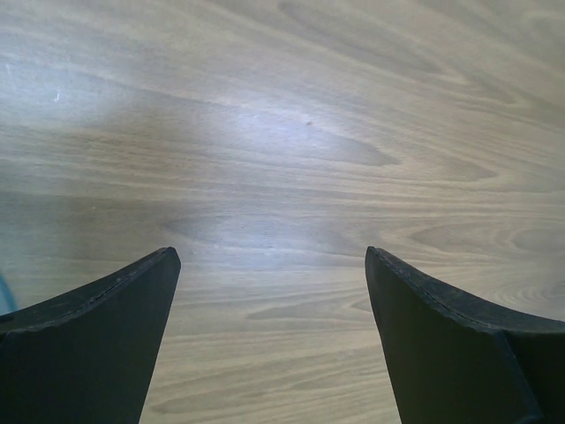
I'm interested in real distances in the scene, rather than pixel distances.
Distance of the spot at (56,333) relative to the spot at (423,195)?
298 mm.
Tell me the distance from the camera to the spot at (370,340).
325 mm.
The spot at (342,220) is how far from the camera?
278 mm.
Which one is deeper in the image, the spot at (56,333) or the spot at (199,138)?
The spot at (199,138).
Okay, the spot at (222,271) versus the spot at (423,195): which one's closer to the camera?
The spot at (222,271).
